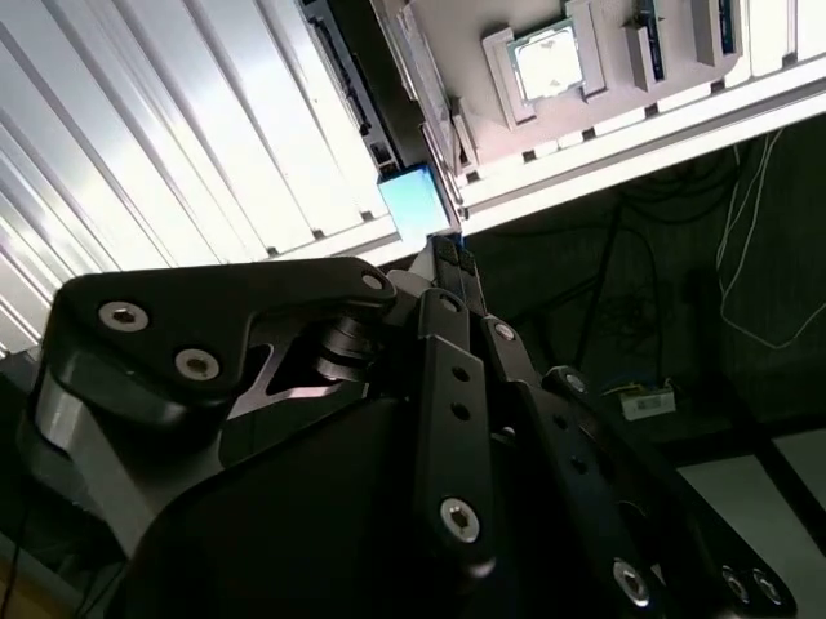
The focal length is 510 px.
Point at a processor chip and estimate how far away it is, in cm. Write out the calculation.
Position in the image: (543, 57)
Endpoints: (538, 31), (556, 94)
Size in the image = √((556 − 538)² + (94 − 31)²) = 66 px
Physical size ≈ 3.6 cm
Distance = focal length × physical size / size in the image = 510 × 3.6 / 66 = 27.8 cm
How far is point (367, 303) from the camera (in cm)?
10.9
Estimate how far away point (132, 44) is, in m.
0.311
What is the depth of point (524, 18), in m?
0.286
